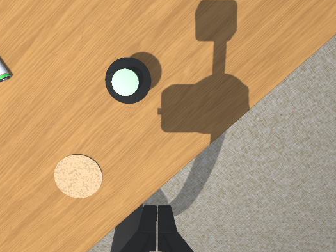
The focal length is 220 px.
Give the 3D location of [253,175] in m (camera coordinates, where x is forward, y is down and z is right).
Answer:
(1.230, 0.270, 0.463)

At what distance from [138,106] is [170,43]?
0.119 m

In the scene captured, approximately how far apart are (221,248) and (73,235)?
1146 mm

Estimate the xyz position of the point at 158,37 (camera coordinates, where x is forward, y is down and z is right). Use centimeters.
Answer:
(35.7, -14.5, -1.7)

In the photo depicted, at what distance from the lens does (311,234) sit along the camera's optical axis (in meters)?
1.358

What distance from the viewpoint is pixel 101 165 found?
402 millimetres

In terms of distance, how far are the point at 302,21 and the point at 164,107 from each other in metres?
0.267

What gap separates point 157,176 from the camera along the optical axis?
16.44 inches

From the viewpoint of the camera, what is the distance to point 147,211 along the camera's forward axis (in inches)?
5.60

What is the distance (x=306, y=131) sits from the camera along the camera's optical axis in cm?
119.4

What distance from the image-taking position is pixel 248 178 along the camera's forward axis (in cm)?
123.1

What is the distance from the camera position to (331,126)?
1.198 metres

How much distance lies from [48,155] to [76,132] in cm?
6.9

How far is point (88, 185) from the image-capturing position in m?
0.405

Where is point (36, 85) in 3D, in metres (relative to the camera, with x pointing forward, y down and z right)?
(0.357, -0.068, -0.223)

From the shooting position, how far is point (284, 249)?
4.493 ft
